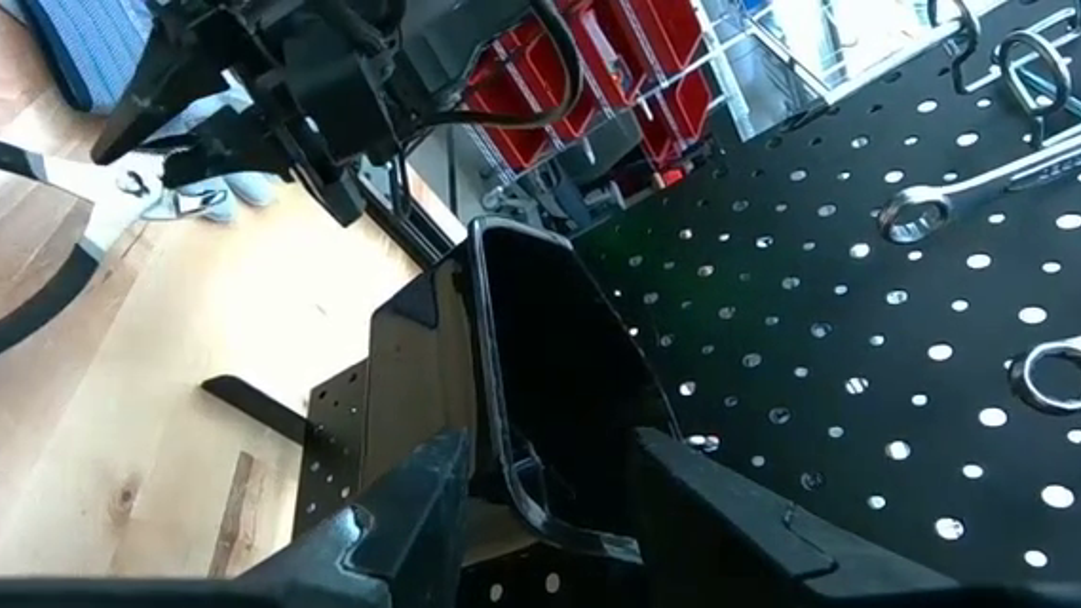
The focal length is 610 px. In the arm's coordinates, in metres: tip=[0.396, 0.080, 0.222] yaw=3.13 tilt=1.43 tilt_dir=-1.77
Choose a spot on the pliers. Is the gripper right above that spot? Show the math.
Pliers: at (124, 189)
Going straight down, the gripper lands: below the picture
Gap right in the picture ≈ -0.094 m
Gap up in the picture ≈ 0.205 m
Picture right, in the arm's axes = (cos(yaw), sin(yaw)) = (cos(3.13), sin(3.13)) = (-1.000, 0.012)
Picture up, in the arm's axes = (-sin(yaw), cos(yaw)) = (-0.012, -1.000)
Move = gap right × picture right + gap up × picture up = -0.094 × (-1.000, 0.012) + 0.205 × (-0.012, -1.000) = (0.092, -0.206) m
Goal = tip + move = (0.396, 0.080) + (0.092, -0.206) = (0.488, -0.126) m
Distance to move = √(0.092² + (-0.206)²) = 0.226 m
Lined up (within 0.02 m)? 0.226 ≥ 0.02, so no
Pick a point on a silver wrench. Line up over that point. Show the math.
Silver wrench: at (922, 209)
Going straight down, the gripper lands: below the picture
Gap right in the picture ≈ 0.099 m
Gap up in the picture ≈ 0.135 m
Picture right, in the arm's axes = (cos(yaw), sin(yaw)) = (cos(3.13), sin(3.13)) = (-1.000, 0.012)
Picture up, in the arm's axes = (-sin(yaw), cos(yaw)) = (-0.012, -1.000)
Move = gap right × picture right + gap up × picture up = 0.099 × (-1.000, 0.012) + 0.135 × (-0.012, -1.000) = (-0.101, -0.134) m
Goal = tip + move = (0.396, 0.080) + (-0.101, -0.134) = (0.295, -0.054) m
Distance to move = √((-0.101)² + (-0.134)²) = 0.168 m
Lined up before moving (within 0.02 m)? 0.168 ≥ 0.02, so no
